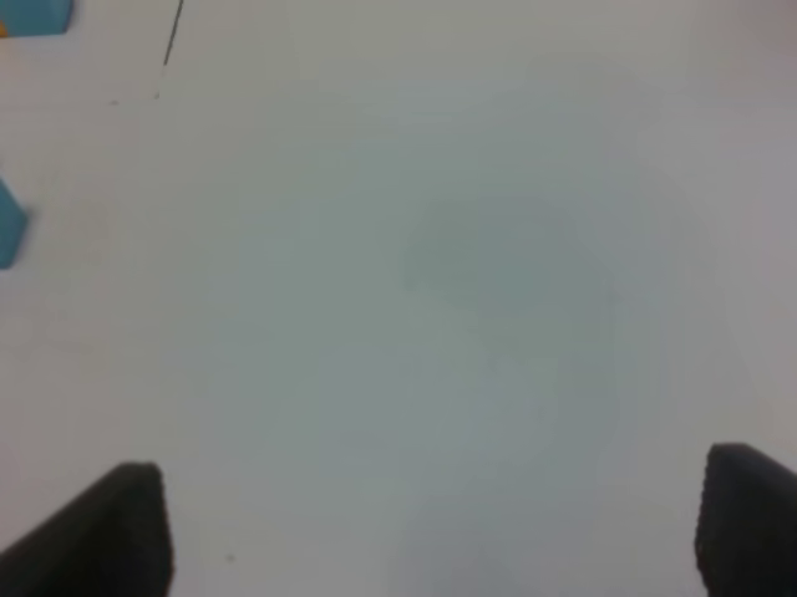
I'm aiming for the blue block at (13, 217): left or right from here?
Left
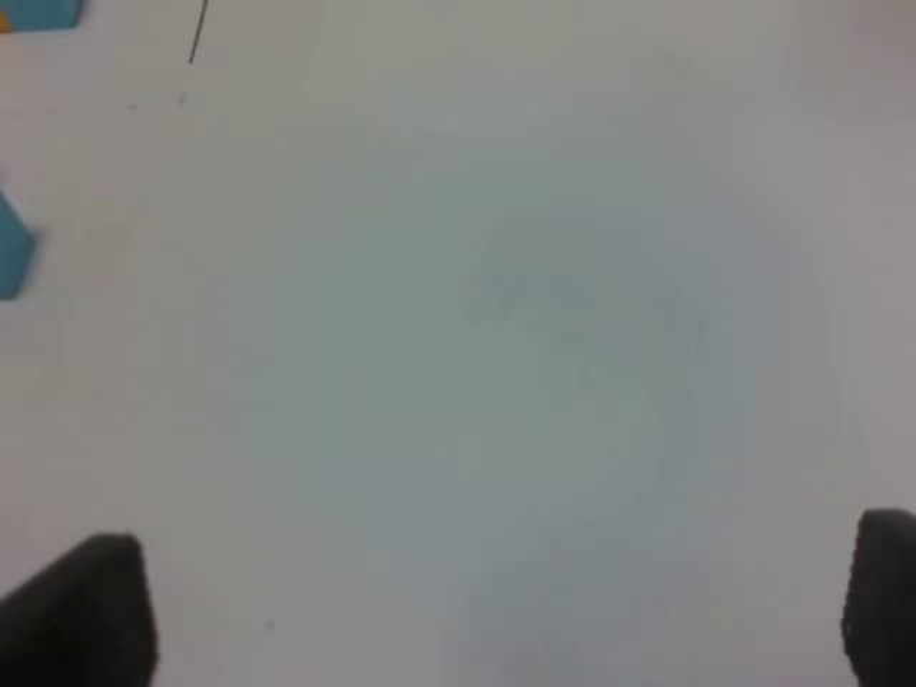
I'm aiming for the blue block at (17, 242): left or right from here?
Left
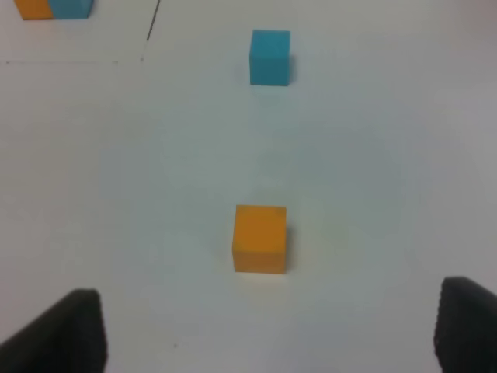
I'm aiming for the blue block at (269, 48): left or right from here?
Right
